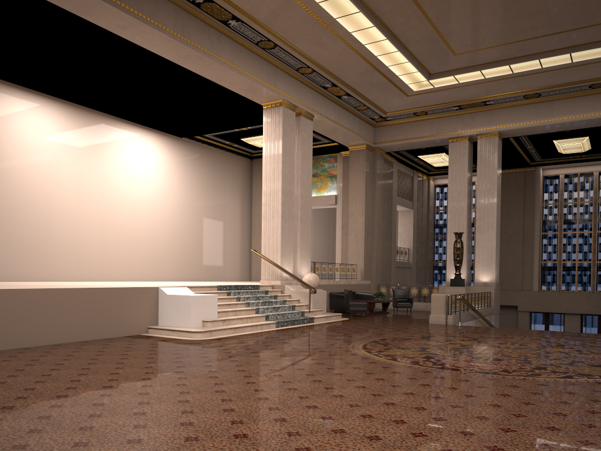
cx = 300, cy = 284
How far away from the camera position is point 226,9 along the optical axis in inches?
459

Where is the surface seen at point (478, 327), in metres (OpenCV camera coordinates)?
(4.52, 1.08, 13.13)

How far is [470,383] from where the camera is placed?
6.09 metres

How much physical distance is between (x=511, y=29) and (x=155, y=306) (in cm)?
1089

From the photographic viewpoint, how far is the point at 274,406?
16.1ft

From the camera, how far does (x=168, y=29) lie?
1111 cm

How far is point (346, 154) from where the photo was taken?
21.2 metres

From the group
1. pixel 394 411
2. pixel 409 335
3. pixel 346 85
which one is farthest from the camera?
pixel 346 85

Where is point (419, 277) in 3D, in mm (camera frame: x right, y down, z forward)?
(5911, -367, 25590)

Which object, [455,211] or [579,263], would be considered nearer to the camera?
[455,211]

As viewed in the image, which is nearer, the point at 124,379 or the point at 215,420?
the point at 215,420

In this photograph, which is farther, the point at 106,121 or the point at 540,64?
the point at 106,121

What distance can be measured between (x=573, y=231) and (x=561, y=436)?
22.1 metres

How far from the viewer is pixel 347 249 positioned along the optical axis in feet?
69.5

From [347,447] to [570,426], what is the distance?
2033 millimetres

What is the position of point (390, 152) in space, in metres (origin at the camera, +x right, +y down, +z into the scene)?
(3.78, -5.54, 21.72)

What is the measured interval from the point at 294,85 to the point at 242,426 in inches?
520

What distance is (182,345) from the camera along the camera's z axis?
9.08 m

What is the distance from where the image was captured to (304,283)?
13.9 m

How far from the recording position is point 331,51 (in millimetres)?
13964

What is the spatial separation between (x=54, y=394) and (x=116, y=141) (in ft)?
44.4

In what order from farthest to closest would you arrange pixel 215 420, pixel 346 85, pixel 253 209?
pixel 253 209 > pixel 346 85 > pixel 215 420

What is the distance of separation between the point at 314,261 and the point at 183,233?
9.89m
